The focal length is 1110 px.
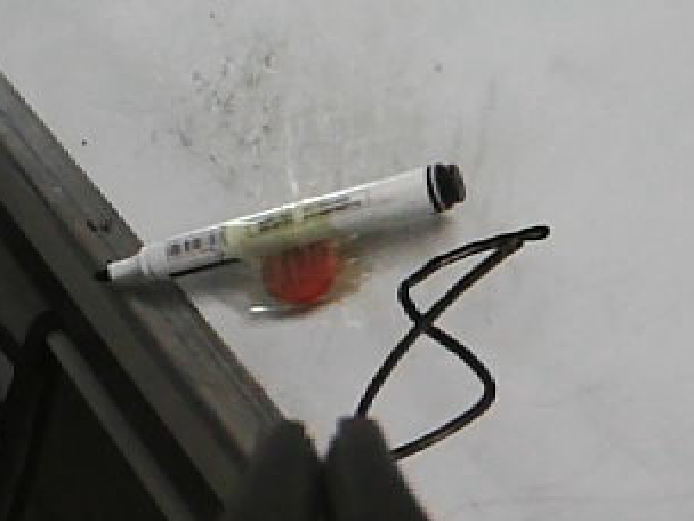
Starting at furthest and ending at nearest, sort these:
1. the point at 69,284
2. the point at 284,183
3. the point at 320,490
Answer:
the point at 69,284
the point at 284,183
the point at 320,490

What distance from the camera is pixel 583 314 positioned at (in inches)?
13.38

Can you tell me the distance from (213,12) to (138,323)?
0.437 feet

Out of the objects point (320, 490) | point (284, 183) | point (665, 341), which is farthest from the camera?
point (284, 183)

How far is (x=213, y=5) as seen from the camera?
44.9cm

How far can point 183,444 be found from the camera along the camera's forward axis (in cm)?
39.6

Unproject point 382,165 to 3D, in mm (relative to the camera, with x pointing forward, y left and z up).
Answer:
(390, -12, 33)

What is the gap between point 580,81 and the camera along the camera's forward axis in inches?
14.48

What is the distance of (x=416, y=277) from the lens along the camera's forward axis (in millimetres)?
367

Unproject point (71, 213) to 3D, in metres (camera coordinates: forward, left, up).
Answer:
(0.431, 0.107, 0.018)

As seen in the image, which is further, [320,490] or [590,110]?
[590,110]

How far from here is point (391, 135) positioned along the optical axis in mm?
393

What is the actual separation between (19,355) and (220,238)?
0.726 ft

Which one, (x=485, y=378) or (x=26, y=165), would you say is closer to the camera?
(x=485, y=378)

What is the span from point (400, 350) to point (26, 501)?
0.33 metres

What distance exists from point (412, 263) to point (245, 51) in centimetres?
12.1

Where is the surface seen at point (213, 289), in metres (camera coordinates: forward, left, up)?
(0.399, 0.048, -0.010)

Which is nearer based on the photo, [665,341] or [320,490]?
[320,490]

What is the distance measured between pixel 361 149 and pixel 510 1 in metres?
0.07

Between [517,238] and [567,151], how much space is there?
0.108ft

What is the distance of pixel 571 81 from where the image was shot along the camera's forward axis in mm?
370

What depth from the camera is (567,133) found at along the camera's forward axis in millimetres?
363

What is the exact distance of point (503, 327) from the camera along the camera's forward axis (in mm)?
350
